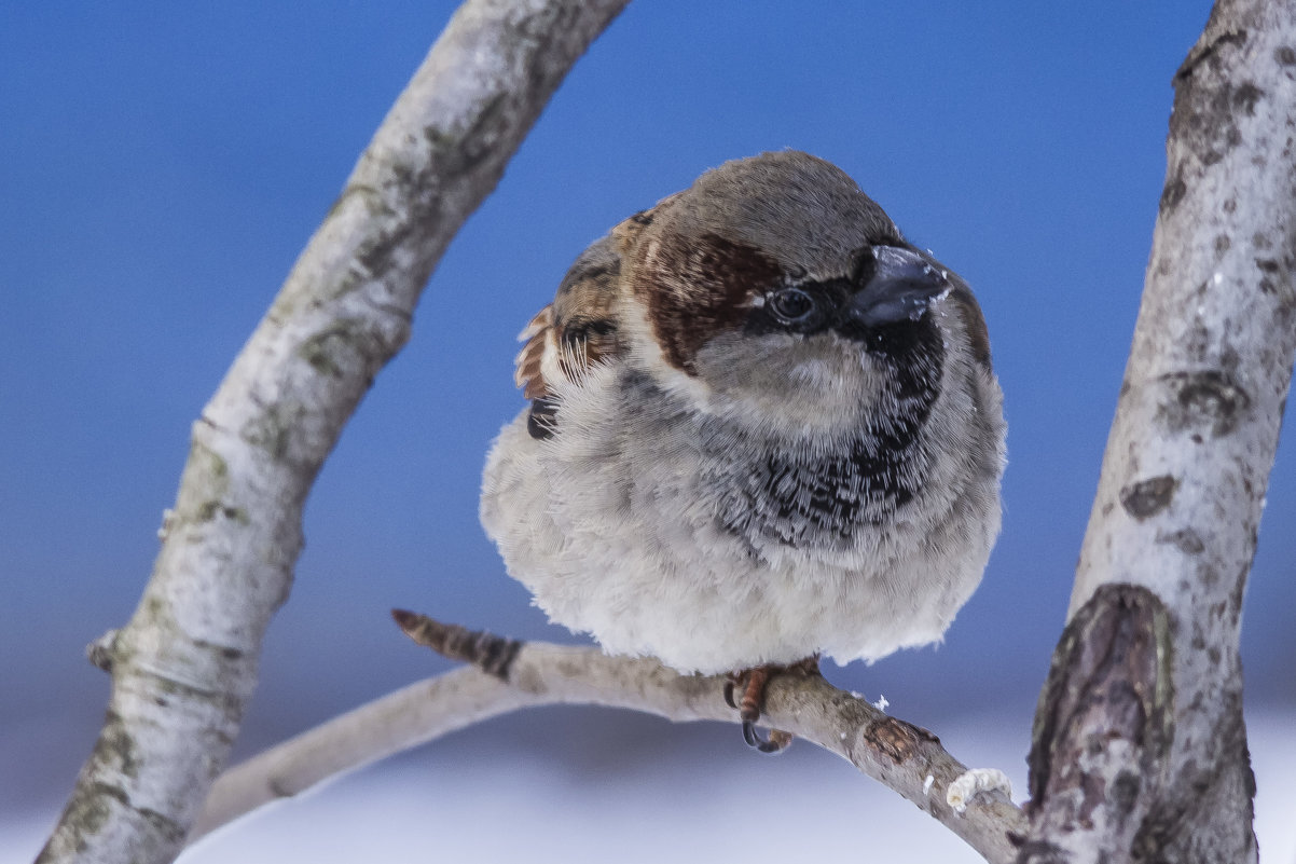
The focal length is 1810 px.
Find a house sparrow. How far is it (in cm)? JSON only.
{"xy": [750, 430], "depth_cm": 29.3}
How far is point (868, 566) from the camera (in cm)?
29.7
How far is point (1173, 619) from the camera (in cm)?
20.9
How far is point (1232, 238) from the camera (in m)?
0.220
